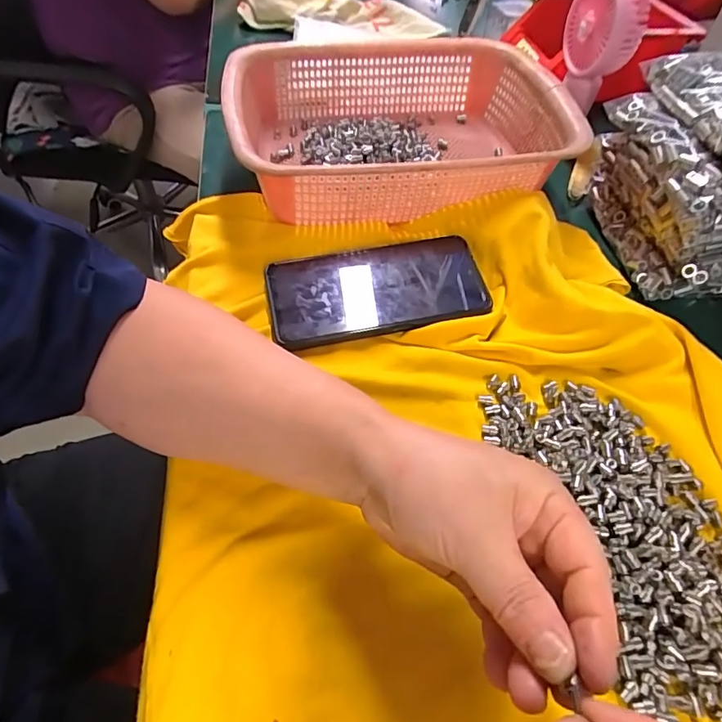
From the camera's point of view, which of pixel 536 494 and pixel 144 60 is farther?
pixel 144 60

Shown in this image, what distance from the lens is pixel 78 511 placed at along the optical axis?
40.3 centimetres

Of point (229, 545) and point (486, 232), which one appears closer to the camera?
point (229, 545)

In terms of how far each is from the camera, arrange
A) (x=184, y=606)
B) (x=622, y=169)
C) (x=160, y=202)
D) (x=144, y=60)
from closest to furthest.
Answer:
1. (x=184, y=606)
2. (x=622, y=169)
3. (x=144, y=60)
4. (x=160, y=202)

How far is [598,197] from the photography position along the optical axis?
44.3 centimetres

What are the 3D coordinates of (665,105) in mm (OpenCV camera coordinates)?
(228, -191, 359)

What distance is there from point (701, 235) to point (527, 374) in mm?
144

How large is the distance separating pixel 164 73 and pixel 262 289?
2.713 feet

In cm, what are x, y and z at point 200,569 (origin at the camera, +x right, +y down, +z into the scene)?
(-8.5, 11.1, 24.5)

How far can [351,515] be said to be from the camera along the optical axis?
0.878 ft

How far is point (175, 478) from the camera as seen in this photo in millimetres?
276

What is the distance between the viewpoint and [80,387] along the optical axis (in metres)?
0.258

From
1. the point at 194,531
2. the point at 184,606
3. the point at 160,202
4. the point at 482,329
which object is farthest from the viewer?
the point at 160,202

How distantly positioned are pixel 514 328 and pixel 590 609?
230 millimetres

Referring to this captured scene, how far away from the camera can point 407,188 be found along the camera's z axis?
14.68 inches

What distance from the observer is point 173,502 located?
0.267 metres

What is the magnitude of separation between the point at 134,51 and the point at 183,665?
3.399ft

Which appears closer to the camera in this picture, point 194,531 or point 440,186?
point 194,531

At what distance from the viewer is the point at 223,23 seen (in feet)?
2.373

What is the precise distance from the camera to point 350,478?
0.213 m

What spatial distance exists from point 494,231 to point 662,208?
0.406 feet

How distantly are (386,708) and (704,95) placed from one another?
17.27 inches

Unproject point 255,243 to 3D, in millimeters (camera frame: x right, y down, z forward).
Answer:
(-87, -96, 381)
